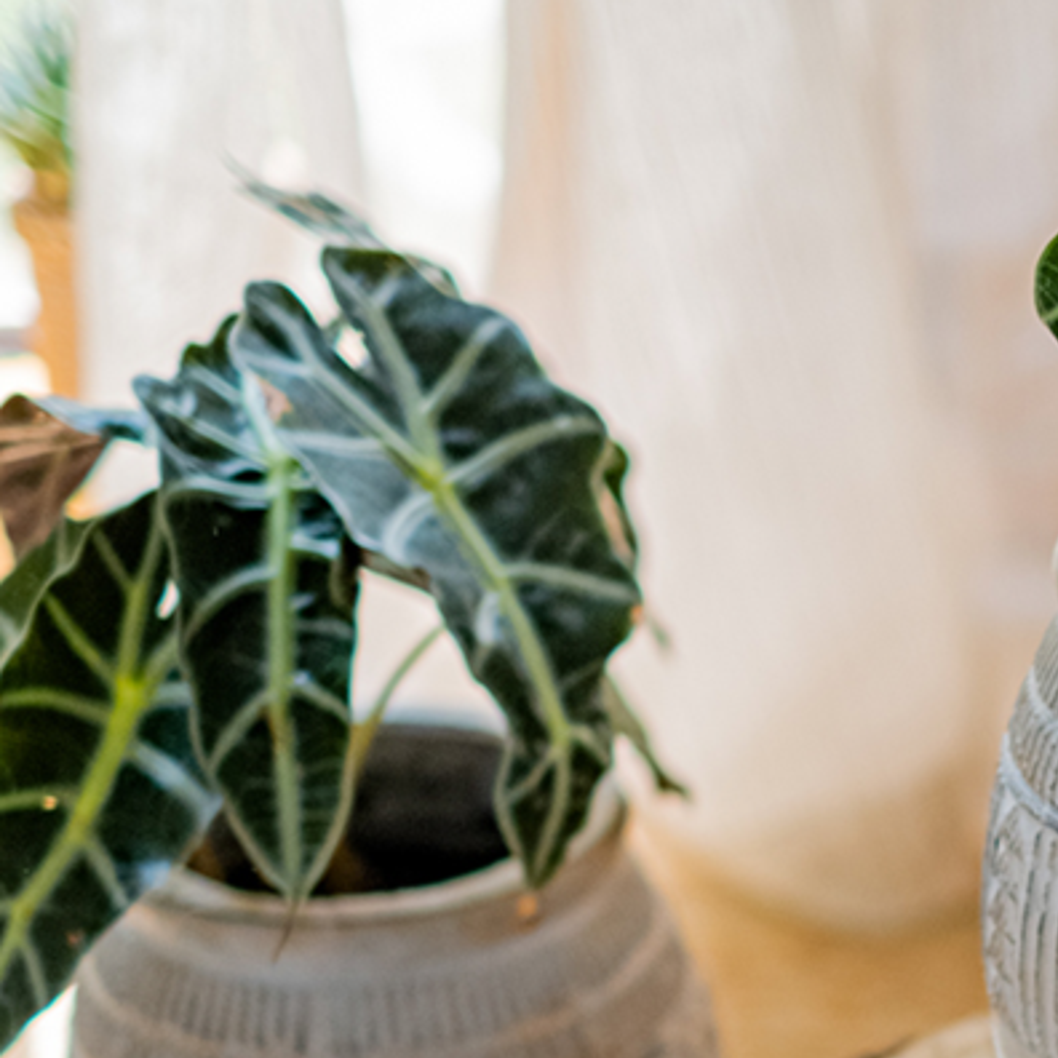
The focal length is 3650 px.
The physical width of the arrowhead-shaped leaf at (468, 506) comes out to 58 millimeters.
